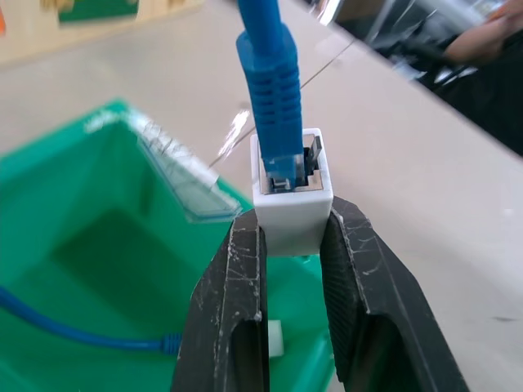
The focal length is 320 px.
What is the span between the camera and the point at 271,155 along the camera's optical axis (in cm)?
7.3

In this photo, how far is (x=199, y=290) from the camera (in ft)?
0.210

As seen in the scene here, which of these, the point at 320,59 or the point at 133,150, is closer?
the point at 133,150

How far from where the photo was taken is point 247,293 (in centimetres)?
6.2

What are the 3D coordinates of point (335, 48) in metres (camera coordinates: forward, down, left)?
(0.496, -0.231, -0.114)

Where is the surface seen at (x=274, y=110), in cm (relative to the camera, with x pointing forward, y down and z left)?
(6.8, -1.8, -0.3)

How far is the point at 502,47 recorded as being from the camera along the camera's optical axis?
87.6 centimetres

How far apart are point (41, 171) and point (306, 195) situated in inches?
5.02

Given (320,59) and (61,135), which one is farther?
(320,59)

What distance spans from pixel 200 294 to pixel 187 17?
43.7 centimetres

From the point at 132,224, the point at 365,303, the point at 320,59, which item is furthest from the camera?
the point at 320,59

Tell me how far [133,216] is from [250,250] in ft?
0.502

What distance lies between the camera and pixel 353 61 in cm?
50.6

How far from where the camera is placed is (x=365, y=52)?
0.540 meters

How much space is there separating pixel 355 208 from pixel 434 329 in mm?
36

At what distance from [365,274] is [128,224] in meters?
0.174

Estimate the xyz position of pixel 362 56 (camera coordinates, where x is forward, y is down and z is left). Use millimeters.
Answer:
(527, -231, -166)

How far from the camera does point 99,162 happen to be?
17.1 cm

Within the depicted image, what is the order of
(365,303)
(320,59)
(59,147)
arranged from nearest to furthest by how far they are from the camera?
(365,303) < (59,147) < (320,59)

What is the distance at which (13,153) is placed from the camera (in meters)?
0.134

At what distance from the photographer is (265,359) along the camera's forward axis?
64 mm

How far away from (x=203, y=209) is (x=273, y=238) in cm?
8.6

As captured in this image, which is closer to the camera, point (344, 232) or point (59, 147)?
point (344, 232)
